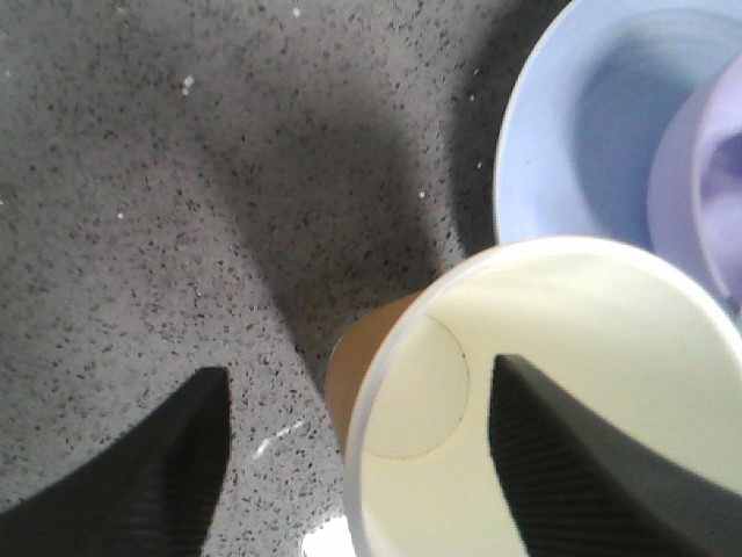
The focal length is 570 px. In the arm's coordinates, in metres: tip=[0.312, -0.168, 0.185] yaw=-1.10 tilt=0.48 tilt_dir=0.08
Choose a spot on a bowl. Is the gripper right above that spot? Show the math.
Bowl: pixel (693, 200)
Where the gripper would land: (360, 396)
Gap right in the picture ≈ 0.130 m
Gap up in the picture ≈ 0.055 m
Picture right, in the arm's axes = (cos(yaw), sin(yaw)) = (cos(-1.10), sin(-1.10)) = (0.454, -0.891)
Picture up, in the arm's axes = (-sin(yaw), cos(yaw)) = (0.891, 0.454)
Move = gap right × picture right + gap up × picture up = 0.130 × (0.454, -0.891) + 0.055 × (0.891, 0.454) = (0.108, -0.091) m
Target = tip + move = (0.312, -0.168) + (0.108, -0.091) = (0.420, -0.259) m
Distance to move = √(0.108² + (-0.091)²) = 0.141 m
Lined up (within 0.02 m)? 0.141 ≥ 0.02, so no
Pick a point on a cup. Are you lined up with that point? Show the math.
Cup: pixel (615, 324)
Where the gripper would land: (360, 396)
Gap right in the picture ≈ 0.068 m
Gap up in the picture ≈ 0.015 m
Picture right, in the arm's axes = (cos(yaw), sin(yaw)) = (cos(-1.10), sin(-1.10)) = (0.454, -0.891)
Picture up, in the arm's axes = (-sin(yaw), cos(yaw)) = (0.891, 0.454)
Move = gap right × picture right + gap up × picture up = 0.068 × (0.454, -0.891) + 0.015 × (0.891, 0.454) = (0.044, -0.054) m
Target = tip + move = (0.312, -0.168) + (0.044, -0.054) = (0.356, -0.222) m
Distance to move = √(0.044² + (-0.054)²) = 0.070 m
Lined up (within 0.02 m)? 0.070 ≥ 0.02, so no
